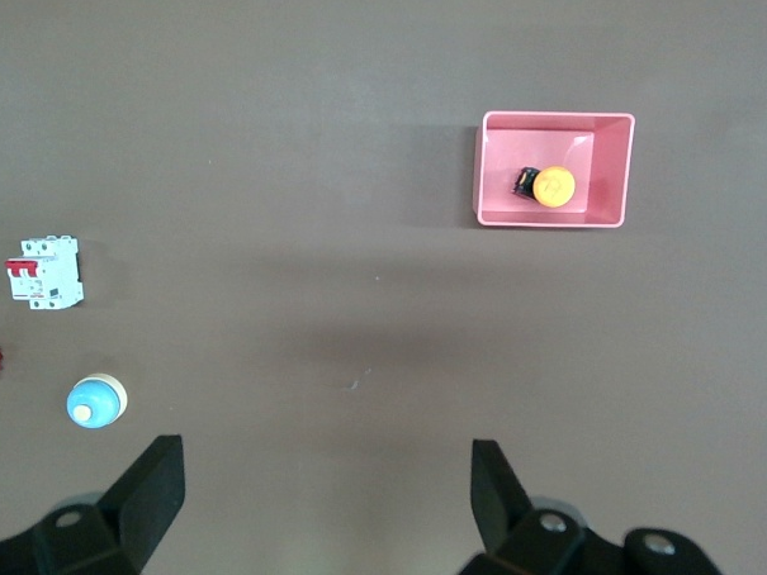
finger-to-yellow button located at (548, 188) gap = 38.3 cm
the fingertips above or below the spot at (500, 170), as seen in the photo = below
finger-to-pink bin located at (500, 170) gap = 44.8 cm
